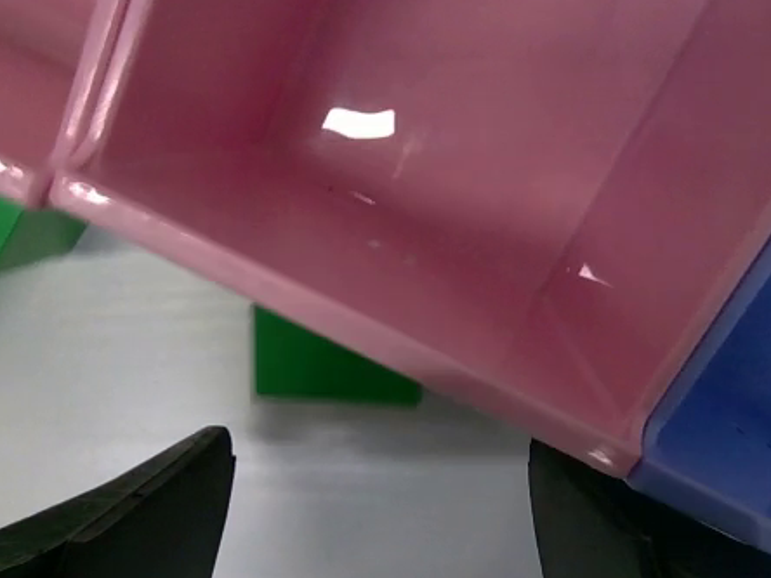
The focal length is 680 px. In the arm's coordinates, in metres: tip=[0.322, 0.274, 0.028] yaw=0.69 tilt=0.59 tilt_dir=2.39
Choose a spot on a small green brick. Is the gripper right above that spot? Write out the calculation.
Small green brick: at (297, 365)
Going straight down, the gripper lands at: (384, 423)
Offset right in the picture ≈ -0.015 m
Offset up in the picture ≈ 0.021 m
Picture right, in the arm's axes = (cos(yaw), sin(yaw)) = (cos(0.69), sin(0.69)) = (0.771, 0.637)
Picture up, in the arm's axes = (-sin(yaw), cos(yaw)) = (-0.637, 0.771)
Move = offset right · picture right + offset up · picture up = -0.015 · (0.771, 0.637) + 0.021 · (-0.637, 0.771) = (-0.025, 0.007) m
Goal = tip + move = (0.322, 0.274) + (-0.025, 0.007) = (0.297, 0.281) m
Length of the move = √((-0.025)² + 0.007²) = 0.026 m
Lined up (within 0.02 m)? 0.026 ≥ 0.02, so no
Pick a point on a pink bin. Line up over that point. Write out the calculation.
Pink bin: at (502, 165)
Going straight down, the gripper lands at: (384, 423)
Offset right in the picture ≈ 0.026 m
Offset up in the picture ≈ 0.059 m
Picture right, in the arm's axes = (cos(yaw), sin(yaw)) = (cos(0.69), sin(0.69)) = (0.771, 0.637)
Picture up, in the arm's axes = (-sin(yaw), cos(yaw)) = (-0.637, 0.771)
Move = offset right · picture right + offset up · picture up = 0.026 · (0.771, 0.637) + 0.059 · (-0.637, 0.771) = (-0.018, 0.062) m
Goal = tip + move = (0.322, 0.274) + (-0.018, 0.062) = (0.304, 0.336) m
Length of the move = √((-0.018)² + 0.062²) = 0.065 m
Lined up before the move (within 0.02 m)? 0.065 ≥ 0.02, so no
